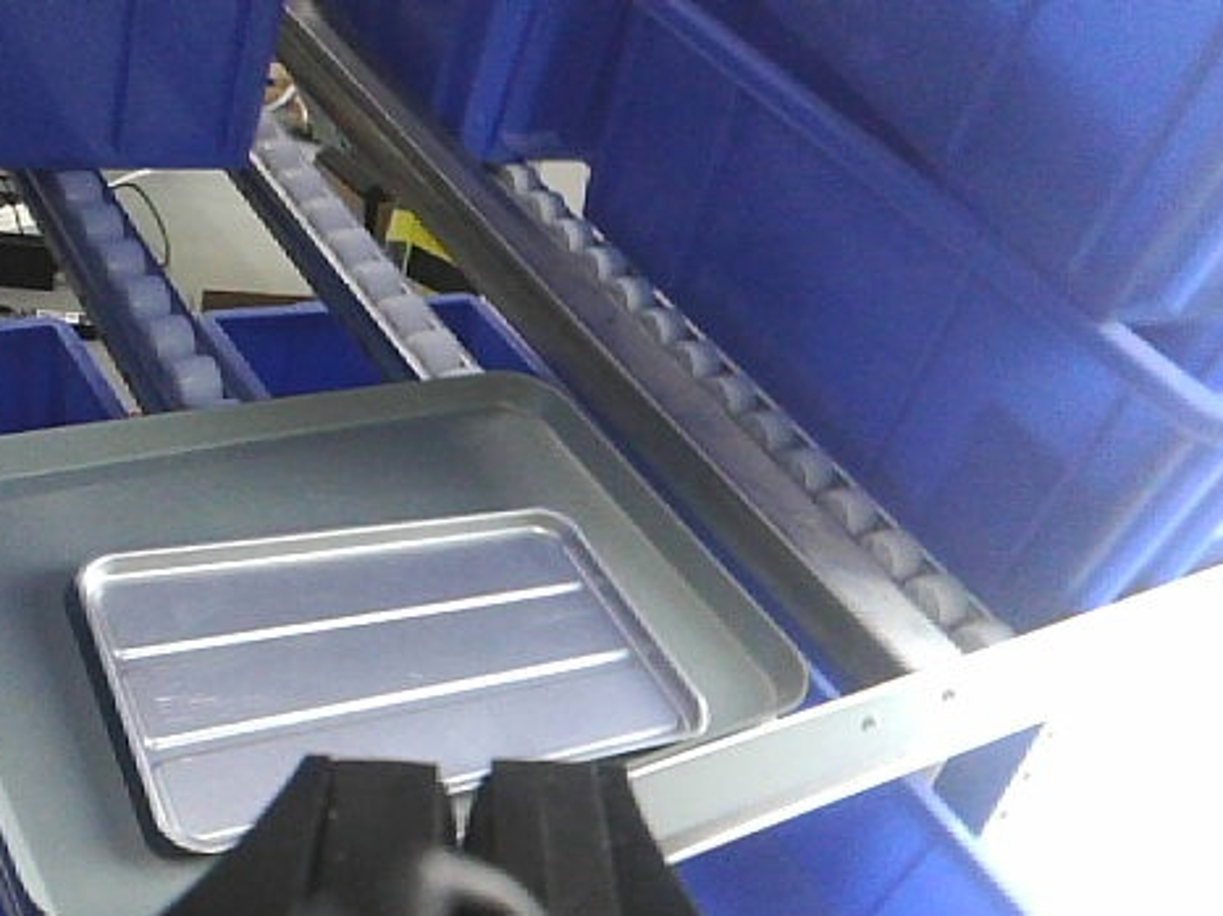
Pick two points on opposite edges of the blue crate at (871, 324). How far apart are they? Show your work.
Actual size ≈ 43.8 cm
Endpoints: (599, 148), (1212, 544)
Size in pixels = √((1212 - 599)² + (544 - 148)²) = 730 px
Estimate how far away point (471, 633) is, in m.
0.544
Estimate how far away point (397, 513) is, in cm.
59.4
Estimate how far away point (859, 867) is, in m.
1.070
